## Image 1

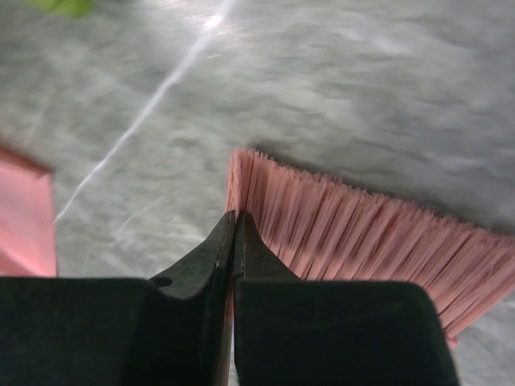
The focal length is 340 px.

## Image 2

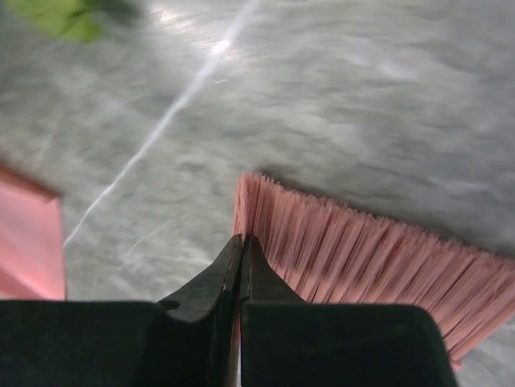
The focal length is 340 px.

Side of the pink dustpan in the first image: left.
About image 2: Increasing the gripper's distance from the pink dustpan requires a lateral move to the right.
